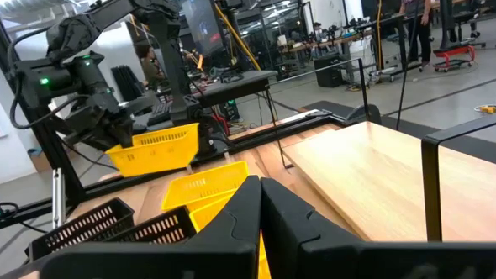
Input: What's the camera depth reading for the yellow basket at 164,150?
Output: 519 millimetres
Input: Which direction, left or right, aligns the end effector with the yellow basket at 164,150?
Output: left
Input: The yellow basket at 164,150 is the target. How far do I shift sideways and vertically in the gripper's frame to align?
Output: 149 millimetres left, 148 millimetres down
